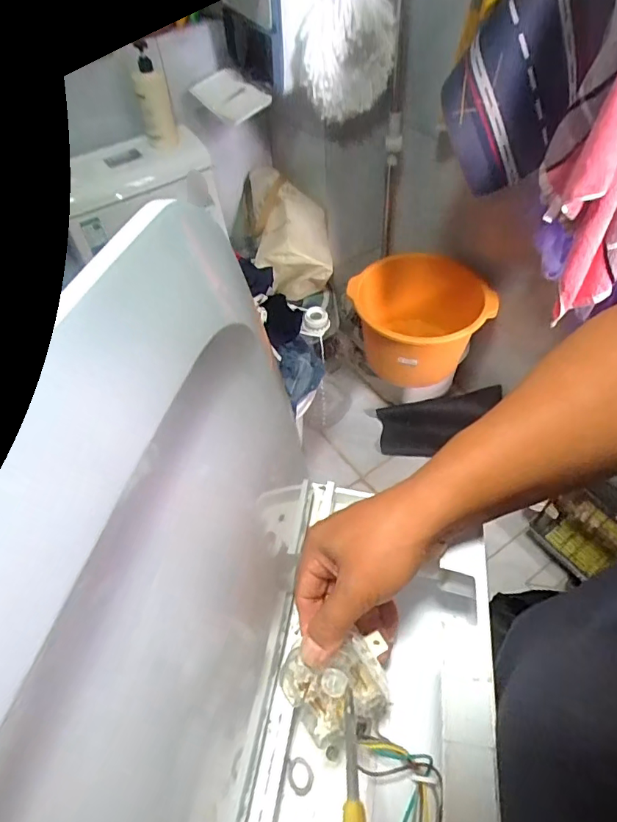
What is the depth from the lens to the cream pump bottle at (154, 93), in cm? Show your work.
Edges: (139, 39), (166, 146)
Physical span across the view ≈ 21.3 cm
Span in pixels = √((166 - 139)² + (146 - 39)²) = 110 px
Focal length ≈ 490 px
Distance from the camera = focal length · physical span / span in pixels = 490 · 21.3 / 110 = 94.9 cm
